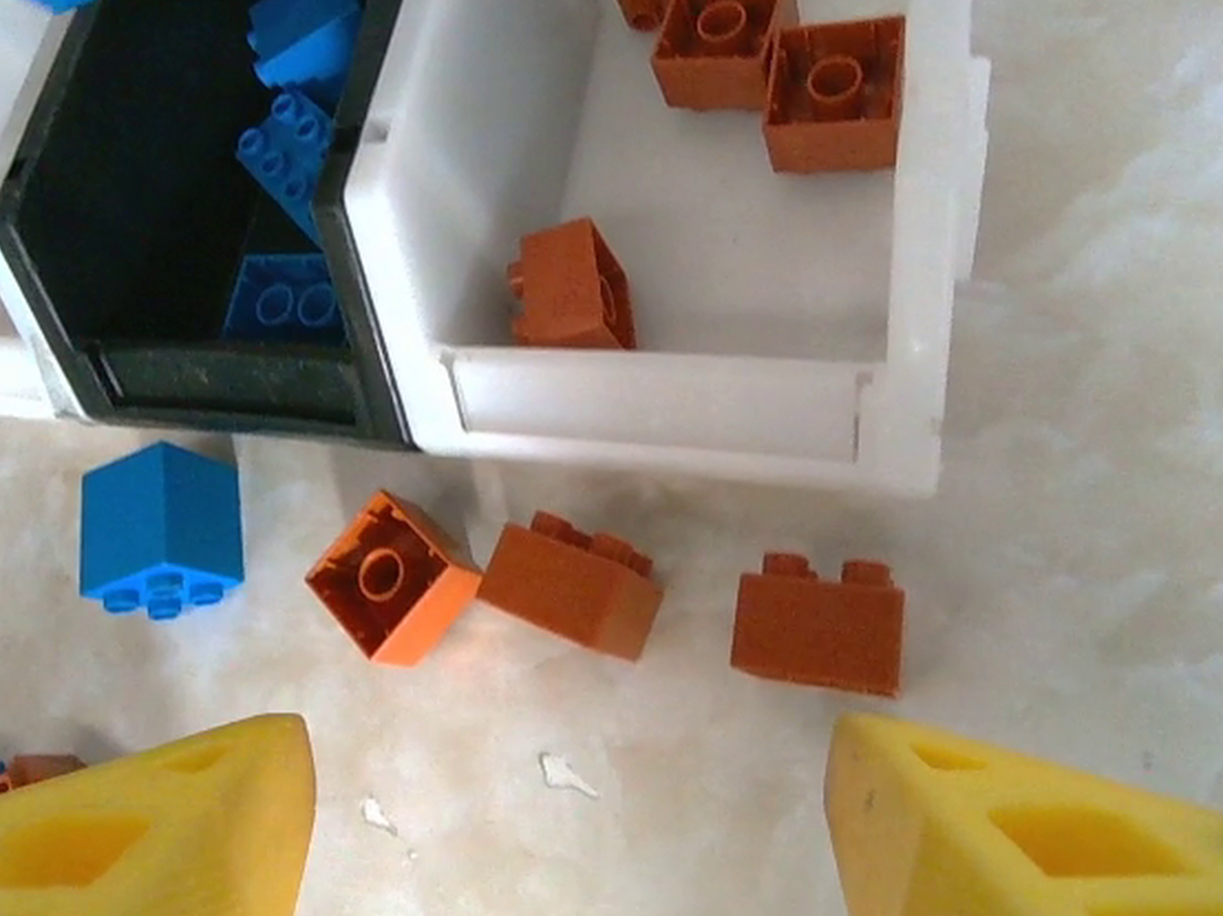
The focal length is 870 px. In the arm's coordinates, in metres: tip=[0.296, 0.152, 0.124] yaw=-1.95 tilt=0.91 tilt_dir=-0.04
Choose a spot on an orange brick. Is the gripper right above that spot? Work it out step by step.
Orange brick: at (809, 630)
Spot straight below the gripper: (769, 769)
Error right in the picture ≈ 0.016 m
Error up in the picture ≈ 0.026 m
Picture right, in the arm's axes = (cos(yaw), sin(yaw)) = (cos(-1.95), sin(-1.95)) = (-0.370, -0.929)
Picture up, in the arm's axes = (-sin(yaw), cos(yaw)) = (0.929, -0.370)
Move = error right × picture right + error up × picture up = 0.016 × (-0.370, -0.929) + 0.026 × (0.929, -0.370) = (0.018, -0.024) m
Target = tip + move = (0.296, 0.152) + (0.018, -0.024) = (0.314, 0.128) m
Length of the move = √(0.018² + (-0.024)²) = 0.030 m
Lined up (within 0.02 m)? 0.030 ≥ 0.02, so no
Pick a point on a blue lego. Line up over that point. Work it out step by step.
Blue lego: at (160, 510)
Spot straight below the gripper: (769, 769)
Error right in the picture ≈ -0.156 m
Error up in the picture ≈ 0.068 m
Picture right, in the arm's axes = (cos(yaw), sin(yaw)) = (cos(-1.95), sin(-1.95)) = (-0.370, -0.929)
Picture up, in the arm's axes = (-sin(yaw), cos(yaw)) = (0.929, -0.370)
Move = error right × picture right + error up × picture up = -0.156 × (-0.370, -0.929) + 0.068 × (0.929, -0.370) = (0.121, 0.120) m
Target = tip + move = (0.296, 0.152) + (0.121, 0.120) = (0.417, 0.272) m
Length of the move = √(0.121² + 0.120²) = 0.170 m
Lined up before the move (within 0.02 m)? 0.170 ≥ 0.02, so no
